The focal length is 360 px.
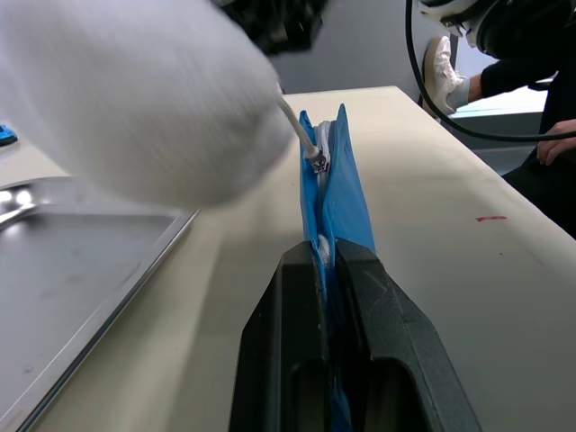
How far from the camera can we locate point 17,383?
0.525 ft

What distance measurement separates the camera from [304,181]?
4.19 inches

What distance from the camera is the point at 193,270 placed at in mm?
224

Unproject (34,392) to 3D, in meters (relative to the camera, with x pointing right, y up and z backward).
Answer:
(-0.108, -0.075, -0.148)

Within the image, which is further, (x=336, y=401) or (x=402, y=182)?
(x=402, y=182)

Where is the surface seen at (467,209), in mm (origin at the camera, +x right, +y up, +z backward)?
(131, 5, -258)

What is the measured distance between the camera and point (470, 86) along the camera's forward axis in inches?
45.89

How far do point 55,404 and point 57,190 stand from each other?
0.239 m

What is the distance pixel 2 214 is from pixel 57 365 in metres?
0.218

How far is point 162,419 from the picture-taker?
0.141m

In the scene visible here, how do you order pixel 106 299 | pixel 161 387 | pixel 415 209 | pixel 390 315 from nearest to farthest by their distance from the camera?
pixel 390 315, pixel 161 387, pixel 106 299, pixel 415 209

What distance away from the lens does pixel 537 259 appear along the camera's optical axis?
20.3cm

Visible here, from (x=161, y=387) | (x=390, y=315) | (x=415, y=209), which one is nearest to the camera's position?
(x=390, y=315)

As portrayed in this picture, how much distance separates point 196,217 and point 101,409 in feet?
0.521

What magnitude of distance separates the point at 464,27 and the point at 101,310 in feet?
1.079

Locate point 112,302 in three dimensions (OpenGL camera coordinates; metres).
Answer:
(-0.096, -0.048, -0.192)

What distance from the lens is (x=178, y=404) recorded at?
14.6 cm

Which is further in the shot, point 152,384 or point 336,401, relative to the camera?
point 152,384

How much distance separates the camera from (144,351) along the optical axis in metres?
0.171

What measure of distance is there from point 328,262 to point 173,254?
0.181 m

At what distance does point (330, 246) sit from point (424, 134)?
36.7 centimetres

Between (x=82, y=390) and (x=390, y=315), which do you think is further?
(x=82, y=390)

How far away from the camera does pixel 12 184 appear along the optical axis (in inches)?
12.62
